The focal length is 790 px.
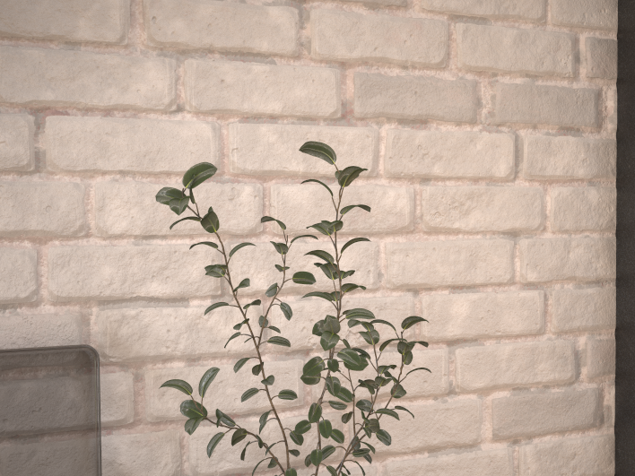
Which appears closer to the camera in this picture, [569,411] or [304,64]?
[304,64]

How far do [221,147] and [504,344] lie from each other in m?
0.46

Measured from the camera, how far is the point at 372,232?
1.00 meters

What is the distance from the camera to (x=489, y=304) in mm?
1058

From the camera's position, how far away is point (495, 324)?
3.49 feet

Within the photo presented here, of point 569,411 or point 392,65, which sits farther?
point 569,411

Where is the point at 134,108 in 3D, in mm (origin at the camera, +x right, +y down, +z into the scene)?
(-205, -145, 909)

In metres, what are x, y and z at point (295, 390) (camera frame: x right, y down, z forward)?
(-0.03, 0.19, 0.98)

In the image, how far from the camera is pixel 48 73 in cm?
88

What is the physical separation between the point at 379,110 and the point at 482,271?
25 cm

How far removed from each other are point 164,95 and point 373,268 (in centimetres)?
33

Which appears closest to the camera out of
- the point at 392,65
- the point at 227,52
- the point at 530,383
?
the point at 227,52

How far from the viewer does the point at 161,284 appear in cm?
92

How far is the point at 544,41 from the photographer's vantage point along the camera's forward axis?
108cm

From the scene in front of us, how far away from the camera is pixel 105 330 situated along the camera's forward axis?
0.90 m

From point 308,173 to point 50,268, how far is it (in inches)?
12.4

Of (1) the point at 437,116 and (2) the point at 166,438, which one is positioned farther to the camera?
(1) the point at 437,116

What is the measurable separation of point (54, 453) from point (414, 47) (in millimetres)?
643

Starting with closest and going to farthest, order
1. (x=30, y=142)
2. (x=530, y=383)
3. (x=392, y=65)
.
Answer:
1. (x=30, y=142)
2. (x=392, y=65)
3. (x=530, y=383)

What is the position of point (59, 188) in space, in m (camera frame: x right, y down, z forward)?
(-0.28, -0.05, 0.89)

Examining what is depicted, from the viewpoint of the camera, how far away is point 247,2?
0.95m

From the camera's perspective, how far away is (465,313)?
1.05 meters

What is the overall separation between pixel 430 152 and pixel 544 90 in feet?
0.65
